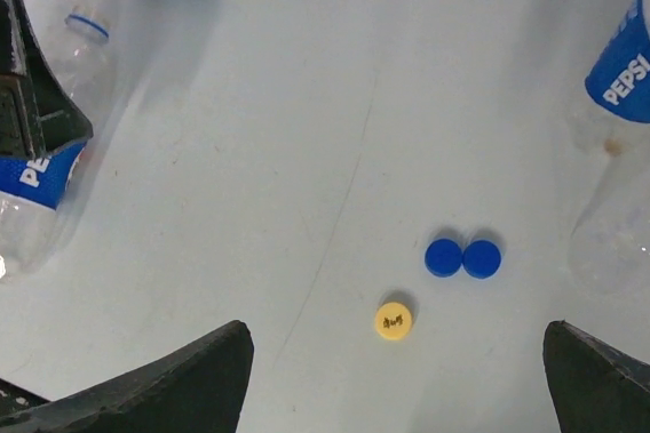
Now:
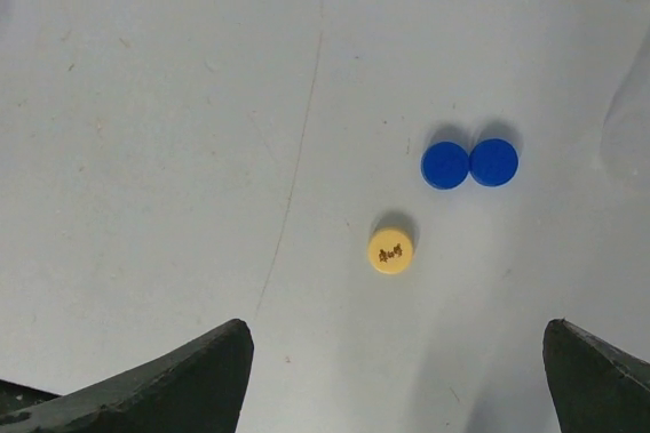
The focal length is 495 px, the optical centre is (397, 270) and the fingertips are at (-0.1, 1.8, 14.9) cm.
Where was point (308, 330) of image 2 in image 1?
[315, 383]
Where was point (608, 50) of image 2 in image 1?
[573, 186]
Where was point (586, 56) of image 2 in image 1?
[556, 188]
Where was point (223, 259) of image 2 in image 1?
[256, 314]
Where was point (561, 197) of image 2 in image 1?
[536, 292]
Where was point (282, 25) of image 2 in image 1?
[332, 147]
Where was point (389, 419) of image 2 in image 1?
out of view
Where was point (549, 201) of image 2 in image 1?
[527, 294]
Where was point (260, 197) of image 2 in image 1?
[294, 267]
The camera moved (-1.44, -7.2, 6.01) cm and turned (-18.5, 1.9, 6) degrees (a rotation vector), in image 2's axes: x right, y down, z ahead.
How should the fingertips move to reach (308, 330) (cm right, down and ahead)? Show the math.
Match in image 1: (315, 383)
Lens distortion: small
Corrected for the turn = (315, 383) rotated by (18.5, -1.9, -6) degrees = (304, 230)
Disparity in y = 230 - 330 = -100 px
Pixels from centre = 230 - 270 = -40 px
Depth = (focal length * move down - pixels from centre * move ahead) / disparity = (495 * (-7.2) - (-40) * 6.01) / (-100) = (-3564 - (-240.4)) / (-100) = -3323.6 / (-100) = 33.2 cm
Right of the camera = (x - centre x) * depth / focal length = (308 - 397) * 33.2 / 495 = -6.0 cm
Down from the camera = (y - centre y) * depth / focal length = (330 - 270) * 33.2 / 495 = 4.0 cm
From the fingertips = (right, down, depth) - fingertips = (-6.0, 4.0, 33.2) - (-0.1, 1.8, 14.9) = (-5.9, 2.2, 18.3) cm
Between the fingers? no
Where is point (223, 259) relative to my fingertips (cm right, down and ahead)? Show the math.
Match in image 1: (256, 314)
Lens distortion: small
Corrected for the turn = (256, 314) rotated by (18.5, -1.9, -6) degrees = (232, 168)
Disparity in y = 168 - 259 = -91 px
Pixels from centre = 168 - 270 = -102 px
Depth = (focal length * move down - pixels from centre * move ahead) / disparity = (495 * (-7.2) - (-102) * 6.01) / (-91) = (-3564 - (-613.02)) / (-91) = -2950.98 / (-91) = 32.4 cm
Right of the camera = (x - centre x) * depth / focal length = (223 - 397) * 32.4 / 495 = -11.4 cm
Down from the camera = (y - centre y) * depth / focal length = (259 - 270) * 32.4 / 495 = -0.7 cm
From the fingertips = (right, down, depth) - fingertips = (-11.4, -0.7, 32.4) - (-0.1, 1.8, 14.9) = (-11.3, -2.5, 17.5) cm
Between the fingers? no
